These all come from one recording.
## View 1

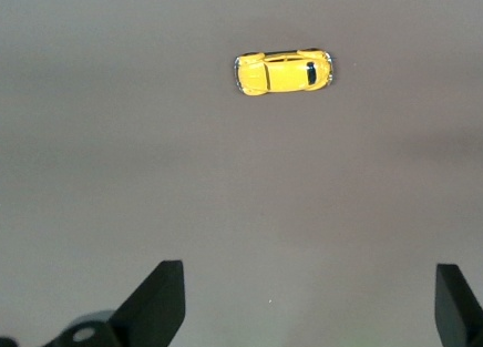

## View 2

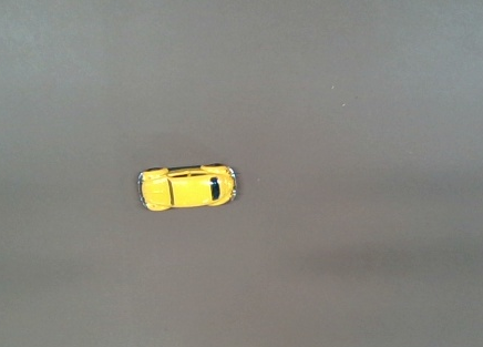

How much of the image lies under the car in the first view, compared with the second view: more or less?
more
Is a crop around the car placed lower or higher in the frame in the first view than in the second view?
higher
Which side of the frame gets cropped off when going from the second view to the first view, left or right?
right
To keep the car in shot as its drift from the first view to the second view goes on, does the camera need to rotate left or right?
left
